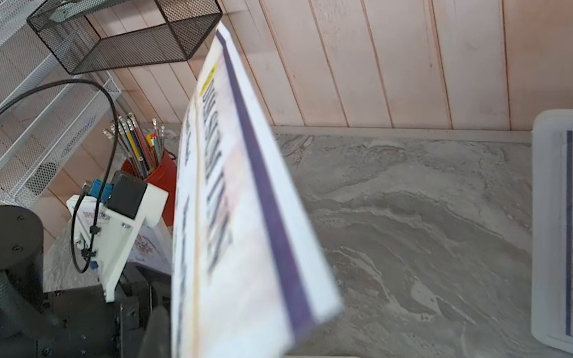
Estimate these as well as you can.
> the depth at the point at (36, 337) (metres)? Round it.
0.24 metres.
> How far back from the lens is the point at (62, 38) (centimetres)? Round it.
64 centimetres.
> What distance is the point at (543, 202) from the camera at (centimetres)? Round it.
38 centimetres.
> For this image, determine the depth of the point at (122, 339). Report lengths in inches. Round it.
11 inches.
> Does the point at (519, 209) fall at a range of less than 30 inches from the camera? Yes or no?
Yes.
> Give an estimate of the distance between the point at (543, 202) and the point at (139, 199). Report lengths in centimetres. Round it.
32 centimetres.
